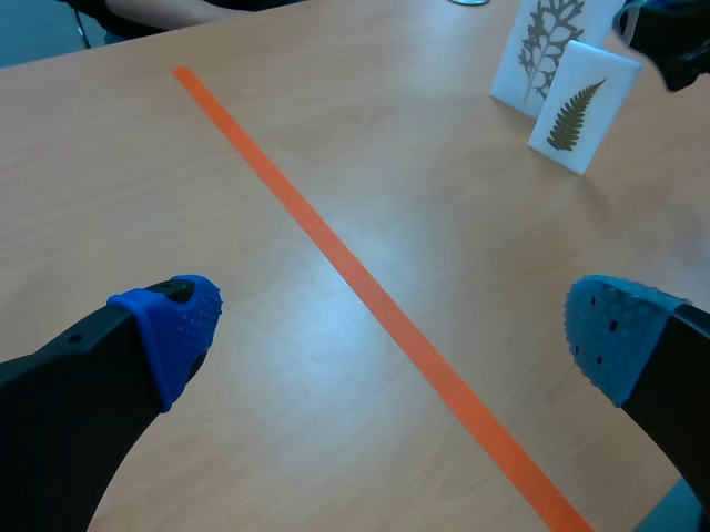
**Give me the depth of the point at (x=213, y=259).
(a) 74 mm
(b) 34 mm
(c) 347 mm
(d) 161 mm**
c

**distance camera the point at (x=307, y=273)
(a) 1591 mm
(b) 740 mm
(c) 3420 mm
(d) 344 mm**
d

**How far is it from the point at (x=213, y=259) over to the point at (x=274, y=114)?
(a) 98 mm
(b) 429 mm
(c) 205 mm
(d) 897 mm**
c

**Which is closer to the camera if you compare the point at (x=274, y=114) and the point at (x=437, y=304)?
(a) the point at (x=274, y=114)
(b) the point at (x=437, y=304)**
b

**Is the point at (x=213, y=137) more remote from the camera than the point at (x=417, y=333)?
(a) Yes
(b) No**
a

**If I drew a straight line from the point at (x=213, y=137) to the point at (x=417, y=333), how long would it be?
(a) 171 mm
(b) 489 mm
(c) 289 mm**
c

